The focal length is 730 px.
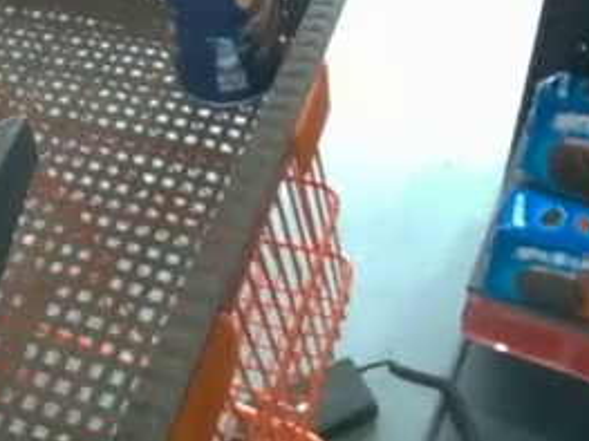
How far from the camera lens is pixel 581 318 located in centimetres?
61.6

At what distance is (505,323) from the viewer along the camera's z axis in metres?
0.647

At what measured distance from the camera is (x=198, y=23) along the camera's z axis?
36.6 cm

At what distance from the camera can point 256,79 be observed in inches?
15.75
